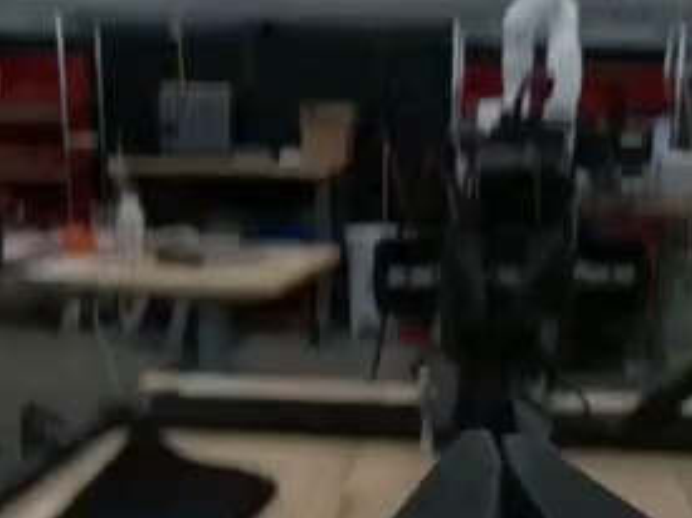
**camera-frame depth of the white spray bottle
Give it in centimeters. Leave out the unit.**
246.6

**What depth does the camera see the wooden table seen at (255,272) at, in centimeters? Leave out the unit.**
233.1

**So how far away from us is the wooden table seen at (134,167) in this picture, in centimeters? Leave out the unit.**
471.9

